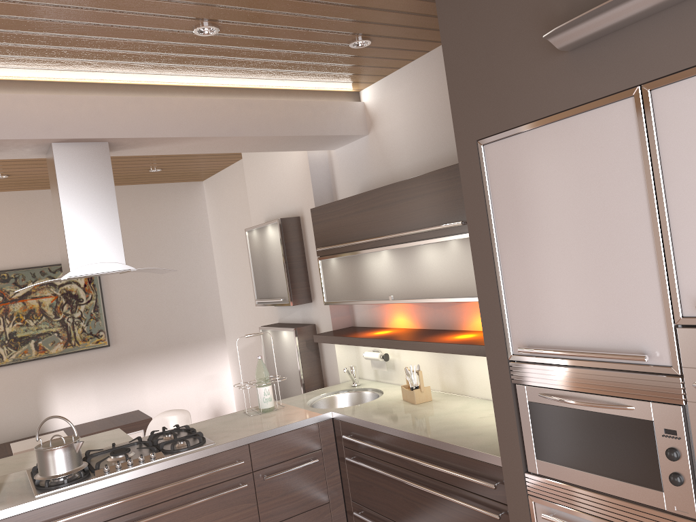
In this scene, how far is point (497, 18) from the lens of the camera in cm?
193

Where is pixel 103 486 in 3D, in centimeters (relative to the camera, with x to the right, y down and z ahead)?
(-107, 98, 263)

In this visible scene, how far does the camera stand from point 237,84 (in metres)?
3.17

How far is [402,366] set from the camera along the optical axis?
3.62 meters

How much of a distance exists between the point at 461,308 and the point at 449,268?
1.60ft

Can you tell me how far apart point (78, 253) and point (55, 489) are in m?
1.03

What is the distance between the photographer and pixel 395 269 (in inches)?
120

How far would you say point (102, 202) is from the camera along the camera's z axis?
2.86 m

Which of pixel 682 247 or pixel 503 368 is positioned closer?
pixel 682 247

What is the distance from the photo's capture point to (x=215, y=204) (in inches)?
232

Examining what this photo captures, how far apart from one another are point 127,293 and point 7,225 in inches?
45.1

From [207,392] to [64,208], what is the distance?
355 cm

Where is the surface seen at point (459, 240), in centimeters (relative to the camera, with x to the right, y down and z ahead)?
(49, -9, 263)

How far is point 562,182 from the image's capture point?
1.81 meters

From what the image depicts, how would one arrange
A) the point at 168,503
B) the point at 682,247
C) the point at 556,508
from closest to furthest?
1. the point at 682,247
2. the point at 556,508
3. the point at 168,503

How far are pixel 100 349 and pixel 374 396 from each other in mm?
3030

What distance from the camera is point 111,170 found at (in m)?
2.89

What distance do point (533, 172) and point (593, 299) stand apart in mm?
433

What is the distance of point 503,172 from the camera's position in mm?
2000

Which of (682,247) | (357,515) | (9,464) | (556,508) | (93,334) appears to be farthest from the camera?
(93,334)

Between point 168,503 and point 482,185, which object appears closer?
point 482,185

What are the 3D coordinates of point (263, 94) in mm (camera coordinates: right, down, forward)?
(-464, -914, 3302)

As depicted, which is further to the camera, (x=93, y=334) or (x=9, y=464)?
(x=93, y=334)
